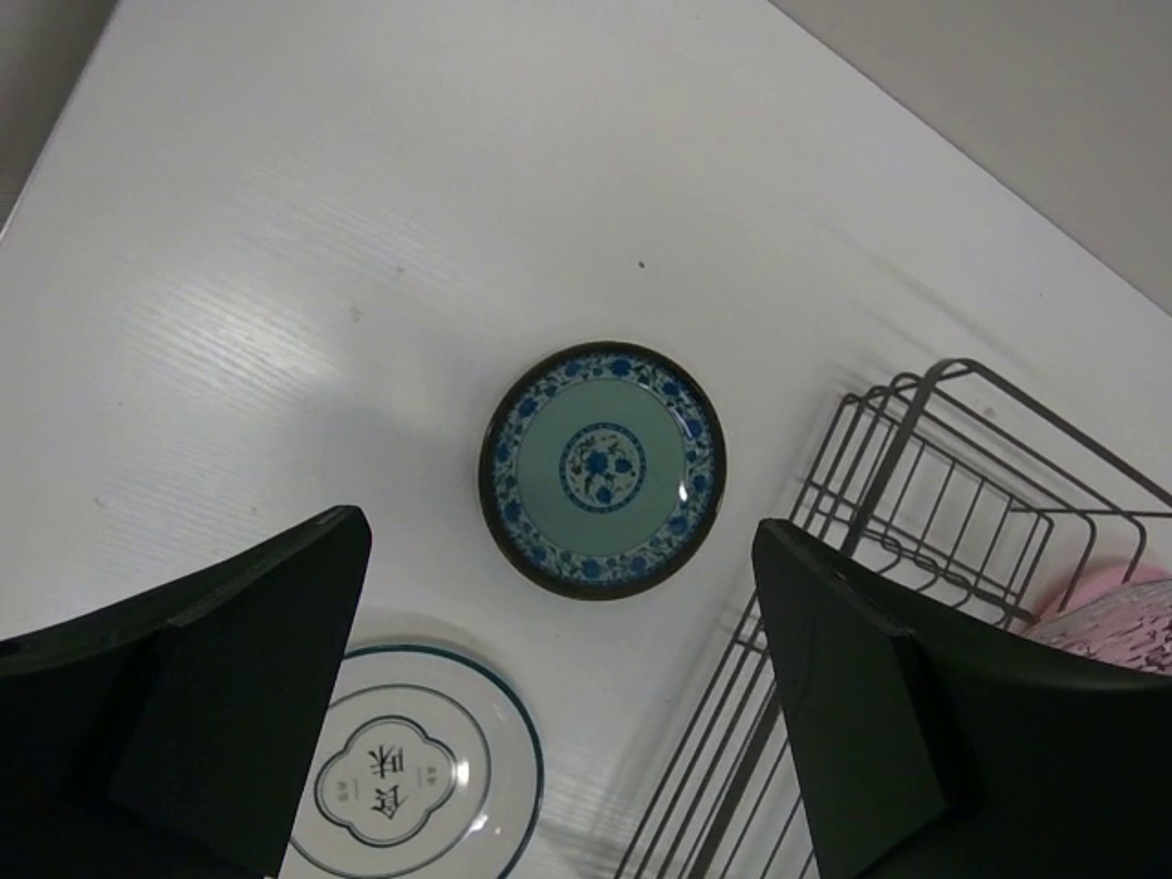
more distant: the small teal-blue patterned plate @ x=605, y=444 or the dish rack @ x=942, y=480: The dish rack
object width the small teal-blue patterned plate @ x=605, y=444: 14.9 cm
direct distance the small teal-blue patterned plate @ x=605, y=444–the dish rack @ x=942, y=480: 25.7 cm
